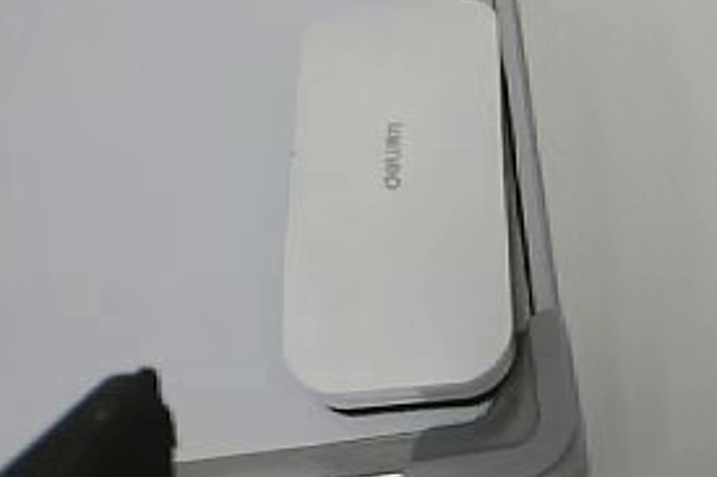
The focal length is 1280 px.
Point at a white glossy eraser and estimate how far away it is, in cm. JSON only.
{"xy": [397, 256], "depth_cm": 37.0}
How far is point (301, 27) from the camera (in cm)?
43.5
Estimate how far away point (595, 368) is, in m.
0.35
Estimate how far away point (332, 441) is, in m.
0.34
